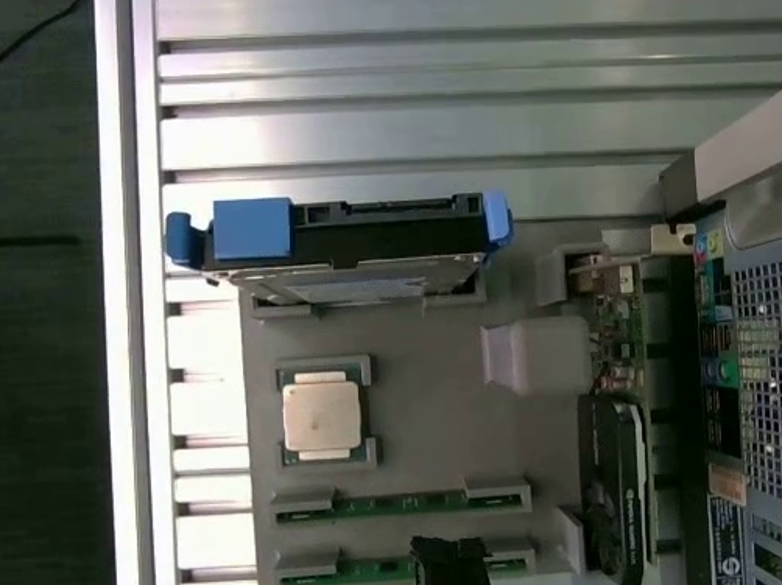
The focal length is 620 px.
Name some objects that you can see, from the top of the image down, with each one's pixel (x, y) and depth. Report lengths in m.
green circuit board: [611, 294]; 0.315 m
green circuit board: [454, 500]; 0.348 m

